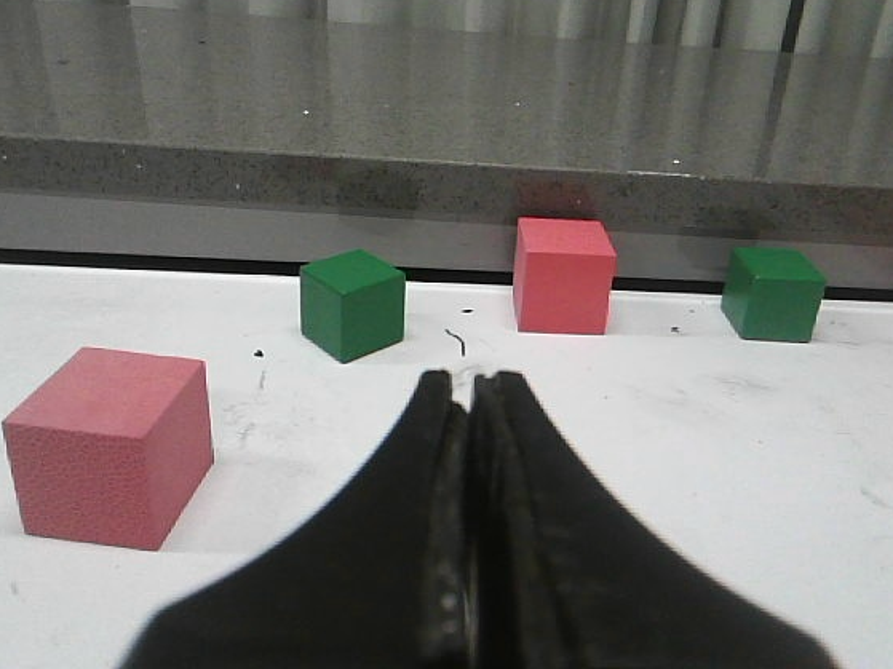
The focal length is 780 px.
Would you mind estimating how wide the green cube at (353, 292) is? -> About 0.064 m.
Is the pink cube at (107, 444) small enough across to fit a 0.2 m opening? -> Yes
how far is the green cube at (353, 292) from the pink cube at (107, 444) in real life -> ~0.176 m
